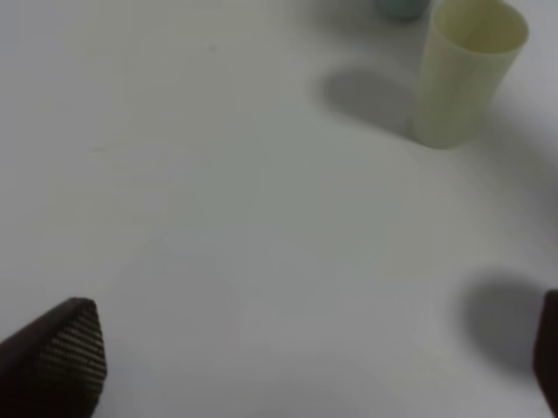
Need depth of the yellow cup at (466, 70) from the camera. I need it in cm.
around 33.1 centimetres
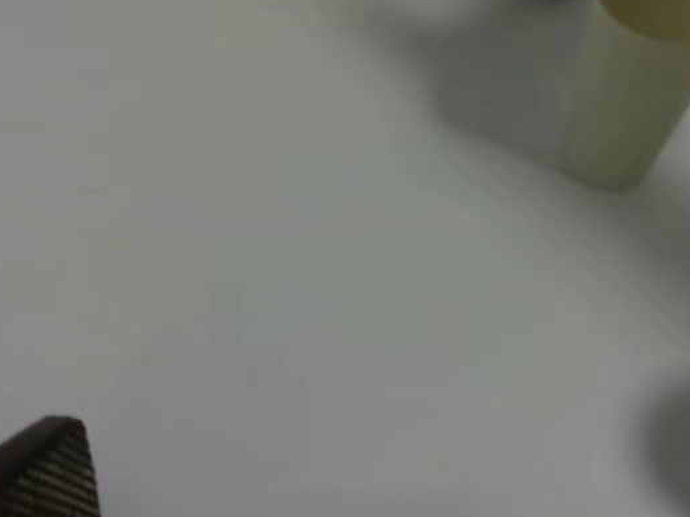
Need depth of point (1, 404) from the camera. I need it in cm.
around 31.5 centimetres
